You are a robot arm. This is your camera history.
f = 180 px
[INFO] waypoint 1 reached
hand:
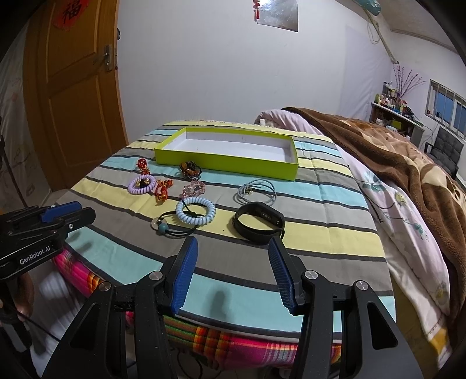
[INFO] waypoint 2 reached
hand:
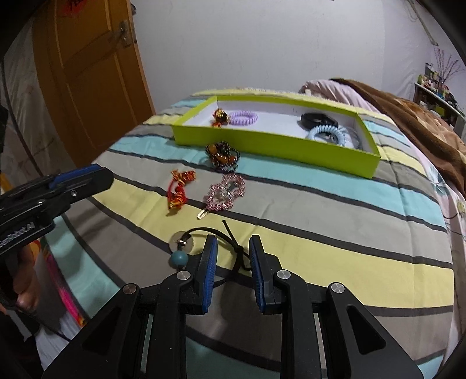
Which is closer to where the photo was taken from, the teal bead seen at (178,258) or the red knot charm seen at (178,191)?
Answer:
the teal bead
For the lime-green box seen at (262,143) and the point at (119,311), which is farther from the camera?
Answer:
the lime-green box seen at (262,143)
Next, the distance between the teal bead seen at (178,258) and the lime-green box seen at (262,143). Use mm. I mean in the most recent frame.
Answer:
approx. 152mm
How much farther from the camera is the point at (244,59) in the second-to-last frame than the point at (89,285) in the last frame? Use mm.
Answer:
1017mm
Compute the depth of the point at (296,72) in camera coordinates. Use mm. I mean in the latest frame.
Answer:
approx. 1065mm
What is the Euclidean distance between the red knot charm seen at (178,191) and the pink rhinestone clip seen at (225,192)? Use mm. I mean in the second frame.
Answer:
approx. 48mm
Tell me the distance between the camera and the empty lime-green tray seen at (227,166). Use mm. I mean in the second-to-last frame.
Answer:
approx. 318mm
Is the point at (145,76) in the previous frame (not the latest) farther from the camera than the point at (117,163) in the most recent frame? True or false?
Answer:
true
